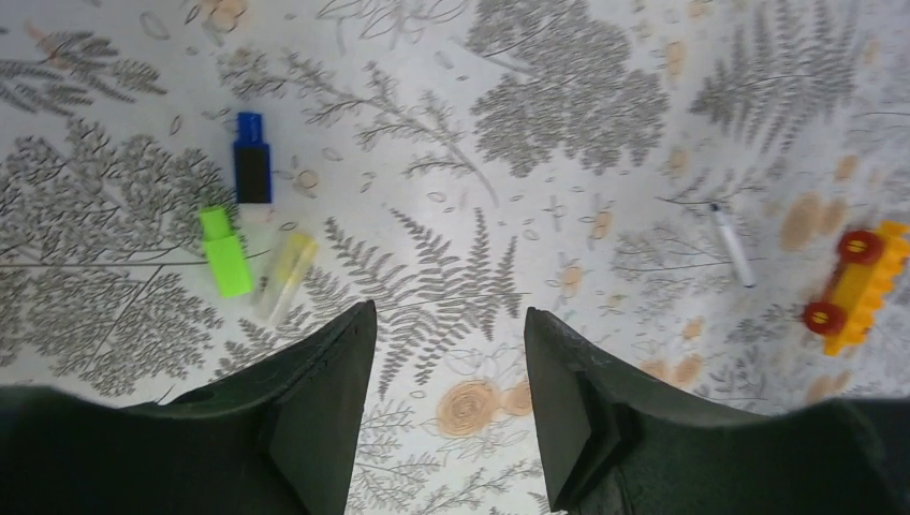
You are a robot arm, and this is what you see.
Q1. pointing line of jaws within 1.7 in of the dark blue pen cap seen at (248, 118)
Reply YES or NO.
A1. NO.

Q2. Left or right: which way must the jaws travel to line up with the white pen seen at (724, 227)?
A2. right

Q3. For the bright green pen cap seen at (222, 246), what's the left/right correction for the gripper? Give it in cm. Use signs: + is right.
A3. -8.7

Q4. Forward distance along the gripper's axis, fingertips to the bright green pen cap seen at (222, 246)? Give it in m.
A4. 0.035

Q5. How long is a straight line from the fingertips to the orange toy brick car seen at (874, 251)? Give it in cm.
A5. 40.3

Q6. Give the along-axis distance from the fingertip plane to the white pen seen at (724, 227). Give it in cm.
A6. 13.1

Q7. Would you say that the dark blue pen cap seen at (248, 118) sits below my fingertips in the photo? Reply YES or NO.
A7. NO.

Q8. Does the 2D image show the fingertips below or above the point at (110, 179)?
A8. Below.

